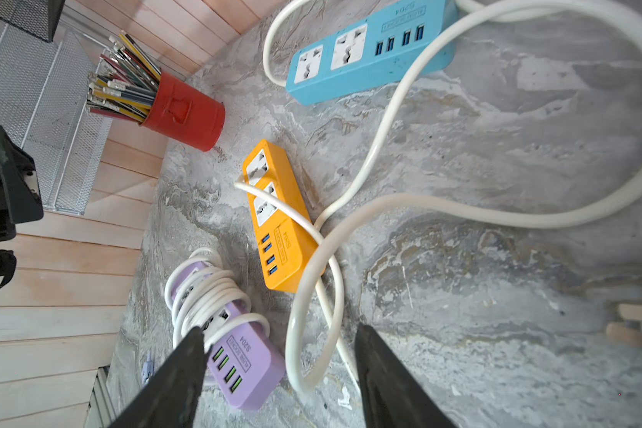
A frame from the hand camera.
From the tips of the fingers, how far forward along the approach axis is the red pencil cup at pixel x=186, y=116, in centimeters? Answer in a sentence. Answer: The approach-axis offset between the TCP and the red pencil cup at pixel x=186, y=116 is 35.8 cm.
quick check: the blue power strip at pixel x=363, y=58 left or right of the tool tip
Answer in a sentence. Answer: In this image, the blue power strip at pixel x=363, y=58 sits on the gripper's right.
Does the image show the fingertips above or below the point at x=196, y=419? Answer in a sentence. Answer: In the image, the fingertips are above the point at x=196, y=419.
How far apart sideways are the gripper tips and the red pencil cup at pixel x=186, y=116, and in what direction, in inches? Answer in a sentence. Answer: The left/right gap between the gripper fingers and the red pencil cup at pixel x=186, y=116 measures 6.2 in to the left.
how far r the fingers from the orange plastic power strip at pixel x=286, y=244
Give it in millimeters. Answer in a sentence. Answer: Distance from the claw tips to the orange plastic power strip at pixel x=286, y=244 is estimated at 133 mm.
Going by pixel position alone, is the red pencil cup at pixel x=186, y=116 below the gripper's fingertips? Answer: No.
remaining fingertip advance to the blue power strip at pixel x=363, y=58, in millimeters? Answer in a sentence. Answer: Ignoring sideways offset, the blue power strip at pixel x=363, y=58 is ahead of the fingertips along the gripper's axis by 184 mm.
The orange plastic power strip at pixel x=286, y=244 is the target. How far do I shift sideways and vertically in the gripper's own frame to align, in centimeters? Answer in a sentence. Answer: To center the orange plastic power strip at pixel x=286, y=244 on the tool axis, the gripper moves 0.1 cm to the right and 5.1 cm down.
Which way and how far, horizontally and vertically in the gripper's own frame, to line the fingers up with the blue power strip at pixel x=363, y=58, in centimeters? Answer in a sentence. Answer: The alignment correction needed for the blue power strip at pixel x=363, y=58 in the tool frame is 6.7 cm to the right and 8.6 cm up.
